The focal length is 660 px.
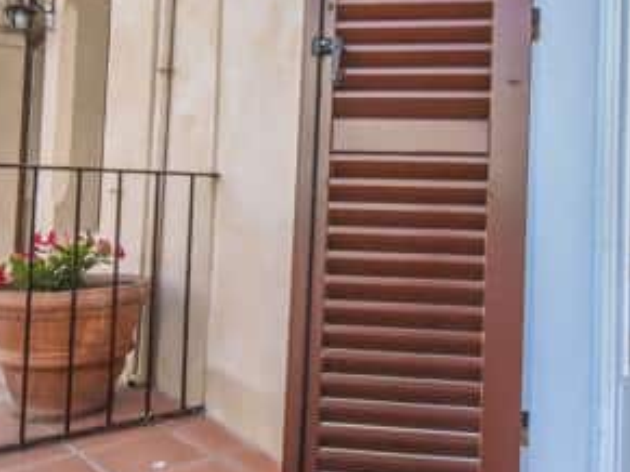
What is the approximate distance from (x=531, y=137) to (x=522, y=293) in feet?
1.10

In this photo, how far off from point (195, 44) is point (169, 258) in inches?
32.6

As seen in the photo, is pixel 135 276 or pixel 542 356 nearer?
pixel 542 356

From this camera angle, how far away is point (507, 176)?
139 centimetres

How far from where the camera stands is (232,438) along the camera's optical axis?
2267 millimetres

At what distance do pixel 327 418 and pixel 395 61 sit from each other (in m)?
0.83

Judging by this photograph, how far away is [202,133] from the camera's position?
2.46 meters

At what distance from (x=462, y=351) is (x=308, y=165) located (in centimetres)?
54

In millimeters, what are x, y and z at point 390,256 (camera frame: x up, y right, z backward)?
(-39, 176, -1496)

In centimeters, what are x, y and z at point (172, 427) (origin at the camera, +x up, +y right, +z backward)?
(-64, -48, -238)

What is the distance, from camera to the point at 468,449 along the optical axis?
1467 millimetres

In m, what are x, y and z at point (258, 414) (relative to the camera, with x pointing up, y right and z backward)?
(-0.55, -0.17, -2.18)

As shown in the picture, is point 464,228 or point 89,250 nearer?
point 464,228

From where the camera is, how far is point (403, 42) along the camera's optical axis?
1461 mm

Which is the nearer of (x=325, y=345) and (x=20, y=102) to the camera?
(x=325, y=345)

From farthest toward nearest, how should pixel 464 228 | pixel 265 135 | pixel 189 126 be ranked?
pixel 189 126 > pixel 265 135 > pixel 464 228

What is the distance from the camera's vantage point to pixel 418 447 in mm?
1502

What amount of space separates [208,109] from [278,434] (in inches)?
45.0

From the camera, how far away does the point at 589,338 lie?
1502mm

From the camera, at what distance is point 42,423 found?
2.42 metres

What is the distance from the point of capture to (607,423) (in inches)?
60.3

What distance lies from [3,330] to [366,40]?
1.65 metres

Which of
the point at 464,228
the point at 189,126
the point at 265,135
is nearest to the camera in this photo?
the point at 464,228
